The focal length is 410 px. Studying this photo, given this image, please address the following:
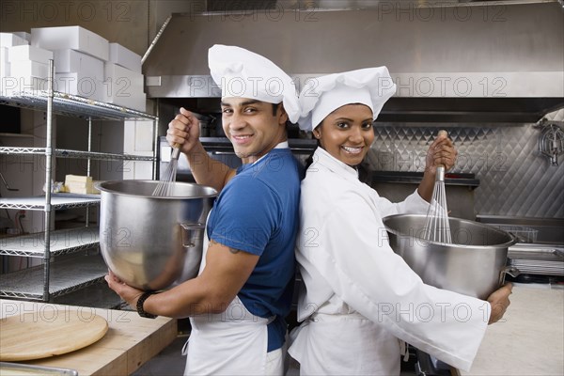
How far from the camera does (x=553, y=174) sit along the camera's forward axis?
333cm

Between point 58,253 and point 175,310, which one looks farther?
point 58,253

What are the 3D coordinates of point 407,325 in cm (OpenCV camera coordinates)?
(29, 32, 94)

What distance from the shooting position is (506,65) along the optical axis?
271 cm

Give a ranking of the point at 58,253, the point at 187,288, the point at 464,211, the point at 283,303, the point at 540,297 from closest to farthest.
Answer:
the point at 187,288 → the point at 283,303 → the point at 540,297 → the point at 58,253 → the point at 464,211

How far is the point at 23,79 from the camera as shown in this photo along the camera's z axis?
84.6 inches

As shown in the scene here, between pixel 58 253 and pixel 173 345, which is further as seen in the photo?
pixel 173 345

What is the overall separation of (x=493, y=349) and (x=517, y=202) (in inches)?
105

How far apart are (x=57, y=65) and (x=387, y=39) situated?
84.8 inches

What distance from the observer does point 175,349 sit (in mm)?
3131

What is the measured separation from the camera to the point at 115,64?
2727 mm

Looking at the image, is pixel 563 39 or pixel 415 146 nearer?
pixel 563 39

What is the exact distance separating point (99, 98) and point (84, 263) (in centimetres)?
126

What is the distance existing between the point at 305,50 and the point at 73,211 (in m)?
3.05

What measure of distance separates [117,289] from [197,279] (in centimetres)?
22

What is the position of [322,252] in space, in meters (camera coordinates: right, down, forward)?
(0.10, 0.16, 1.00)

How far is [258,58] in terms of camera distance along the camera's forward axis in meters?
1.11

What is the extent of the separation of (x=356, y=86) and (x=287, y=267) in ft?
1.67

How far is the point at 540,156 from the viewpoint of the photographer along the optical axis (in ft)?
11.0

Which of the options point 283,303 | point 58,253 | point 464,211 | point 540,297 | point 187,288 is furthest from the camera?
point 464,211

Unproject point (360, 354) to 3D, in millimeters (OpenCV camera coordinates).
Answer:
(205, 436, 1067)

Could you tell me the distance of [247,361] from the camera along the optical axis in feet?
3.52

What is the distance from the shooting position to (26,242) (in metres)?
2.52
